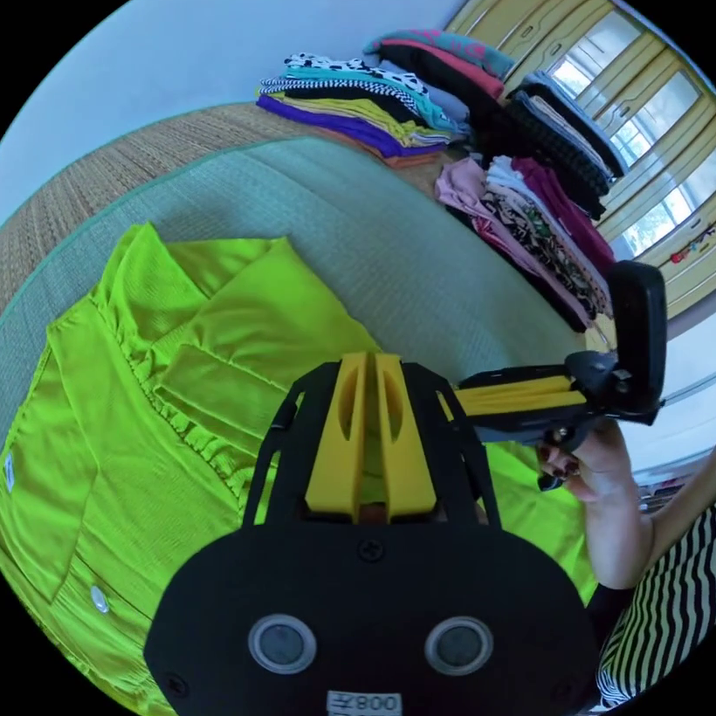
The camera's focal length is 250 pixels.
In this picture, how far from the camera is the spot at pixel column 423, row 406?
9 centimetres

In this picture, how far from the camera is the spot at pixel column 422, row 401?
9 centimetres

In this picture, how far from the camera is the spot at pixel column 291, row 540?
5 centimetres

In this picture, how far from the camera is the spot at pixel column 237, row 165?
24 centimetres

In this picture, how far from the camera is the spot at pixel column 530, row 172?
33 centimetres

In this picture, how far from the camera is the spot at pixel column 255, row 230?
21 centimetres

